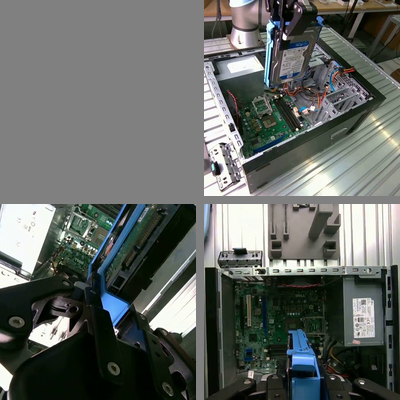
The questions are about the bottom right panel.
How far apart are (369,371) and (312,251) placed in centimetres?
35.7

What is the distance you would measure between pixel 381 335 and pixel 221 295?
0.317 meters

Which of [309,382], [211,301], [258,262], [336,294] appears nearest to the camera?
[309,382]

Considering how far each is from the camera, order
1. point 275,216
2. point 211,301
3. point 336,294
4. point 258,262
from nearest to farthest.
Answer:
point 211,301 < point 258,262 < point 336,294 < point 275,216

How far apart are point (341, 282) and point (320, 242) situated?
0.643 ft

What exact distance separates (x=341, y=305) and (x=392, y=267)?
0.119m

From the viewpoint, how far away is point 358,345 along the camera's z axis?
1.057 ft

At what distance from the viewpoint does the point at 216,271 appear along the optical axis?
28.4 centimetres

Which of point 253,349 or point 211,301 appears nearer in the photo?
point 211,301

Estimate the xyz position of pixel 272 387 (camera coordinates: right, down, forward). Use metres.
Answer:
(-0.018, 0.051, 0.095)

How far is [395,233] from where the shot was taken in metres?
0.507

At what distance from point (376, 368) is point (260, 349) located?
0.286 metres

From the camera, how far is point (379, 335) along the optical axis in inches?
12.85

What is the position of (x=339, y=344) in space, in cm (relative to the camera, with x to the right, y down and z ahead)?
(10.6, 12.2, 47.1)

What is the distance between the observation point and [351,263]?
1.611 feet

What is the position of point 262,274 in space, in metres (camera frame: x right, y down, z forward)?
(-0.073, -0.051, 0.290)

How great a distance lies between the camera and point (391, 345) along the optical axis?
0.320 meters

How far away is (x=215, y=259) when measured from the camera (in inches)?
17.61

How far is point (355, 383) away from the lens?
0.106 m

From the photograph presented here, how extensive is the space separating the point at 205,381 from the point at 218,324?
278 mm

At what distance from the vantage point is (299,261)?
0.477 m

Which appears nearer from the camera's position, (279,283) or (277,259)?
(279,283)

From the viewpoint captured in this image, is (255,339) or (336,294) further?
(255,339)
